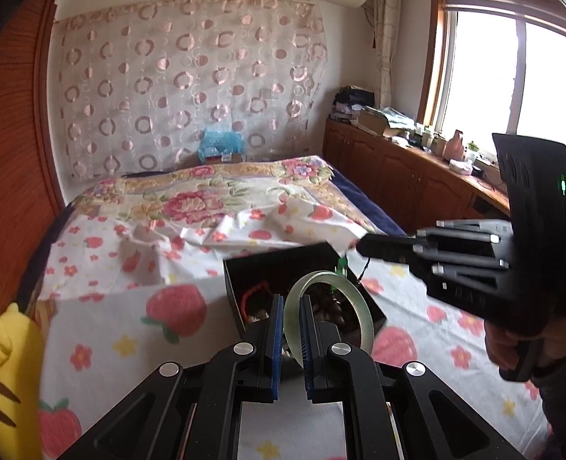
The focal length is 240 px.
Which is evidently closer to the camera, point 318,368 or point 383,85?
point 318,368

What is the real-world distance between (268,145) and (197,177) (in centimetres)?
100.3

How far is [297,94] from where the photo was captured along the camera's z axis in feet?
6.02

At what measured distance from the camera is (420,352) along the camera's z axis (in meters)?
0.22

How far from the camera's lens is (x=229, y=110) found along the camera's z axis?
1.77 meters

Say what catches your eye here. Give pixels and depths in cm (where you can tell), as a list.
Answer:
- wooden cabinet [410, 172]: 136.7 cm
- yellow plush toy [2, 387]
- pale green jade bangle [365, 309]
- rumpled floral quilt [198, 203]: 100.7 cm
- red cord bracelet [251, 291]
- black open jewelry box [253, 264]: 26.2 cm

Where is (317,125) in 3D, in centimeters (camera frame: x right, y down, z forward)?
(31.5, -98.2, 208.6)

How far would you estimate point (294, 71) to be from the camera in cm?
170.5

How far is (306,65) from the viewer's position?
1.70 metres

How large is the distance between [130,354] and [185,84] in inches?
74.60

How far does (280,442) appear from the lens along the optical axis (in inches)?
5.65

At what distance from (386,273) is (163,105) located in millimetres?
1896

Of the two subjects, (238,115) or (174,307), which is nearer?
(174,307)

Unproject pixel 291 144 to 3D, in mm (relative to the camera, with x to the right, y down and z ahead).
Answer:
(71, -772, 2075)

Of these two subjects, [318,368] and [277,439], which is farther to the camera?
[277,439]

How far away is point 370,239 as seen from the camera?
0.17 metres

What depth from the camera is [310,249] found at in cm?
28.0

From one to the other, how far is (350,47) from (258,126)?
1187mm
